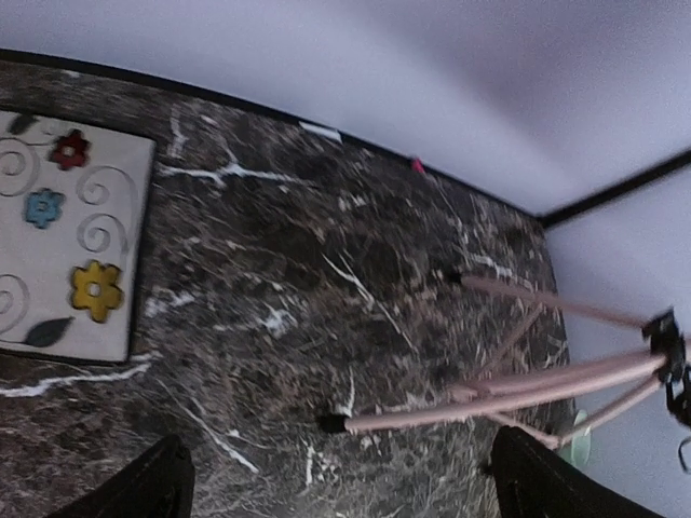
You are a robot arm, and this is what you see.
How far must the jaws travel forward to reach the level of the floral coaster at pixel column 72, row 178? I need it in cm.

20.1

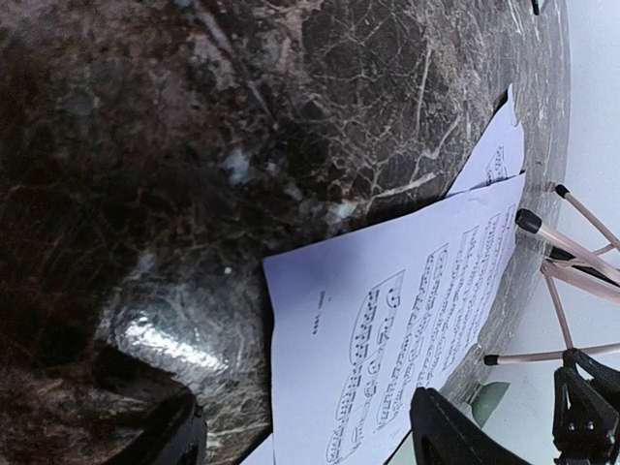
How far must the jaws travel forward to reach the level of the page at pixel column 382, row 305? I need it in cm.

5.6

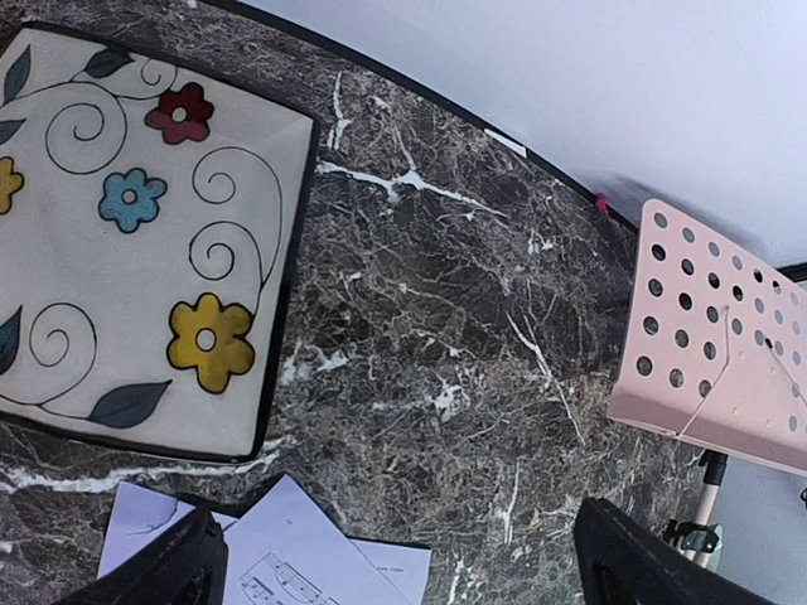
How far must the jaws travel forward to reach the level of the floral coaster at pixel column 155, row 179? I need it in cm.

14.7

